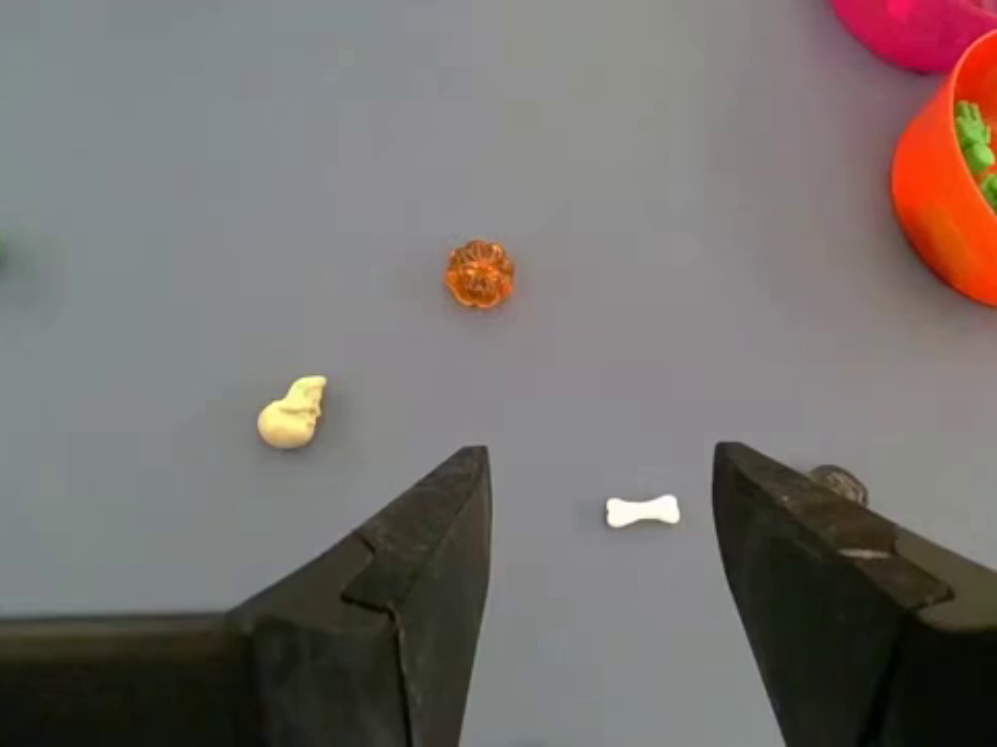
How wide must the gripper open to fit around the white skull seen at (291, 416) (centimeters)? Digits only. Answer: 1.5
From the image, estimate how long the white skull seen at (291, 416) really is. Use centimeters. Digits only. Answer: 2.1
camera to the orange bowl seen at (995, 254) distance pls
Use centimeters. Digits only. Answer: 25.0
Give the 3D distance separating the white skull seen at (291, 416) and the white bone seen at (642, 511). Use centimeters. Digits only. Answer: 11.4
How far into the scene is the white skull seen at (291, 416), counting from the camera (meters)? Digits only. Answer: 0.198
